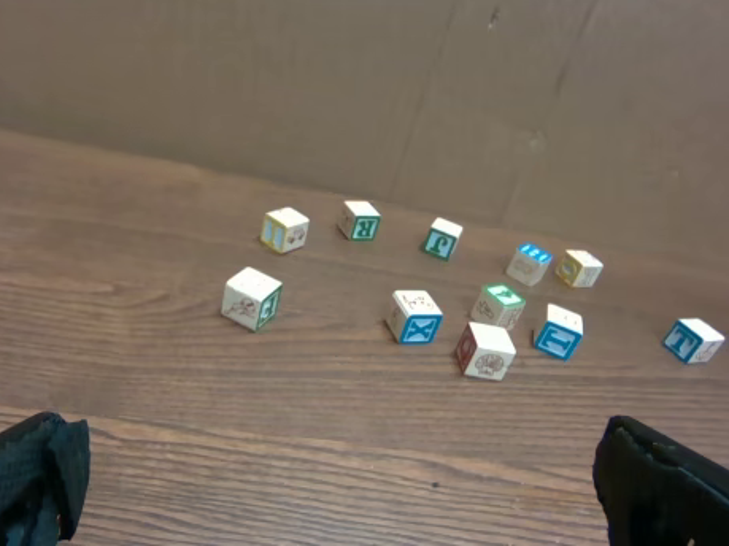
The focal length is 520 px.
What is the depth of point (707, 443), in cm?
38.1
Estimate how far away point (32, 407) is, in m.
0.276
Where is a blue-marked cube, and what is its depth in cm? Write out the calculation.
Position in the image: (694, 340)
Opposite edges: (680, 358), (706, 323)
Apparent span = √((706 - 680)² + (358 - 323)²) = 44 px
True span ≈ 3.9 cm
Distance from the camera = focal length × true span / apparent span = 520 × 3.9 / 44 = 46.1 cm
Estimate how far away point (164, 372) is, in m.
0.319
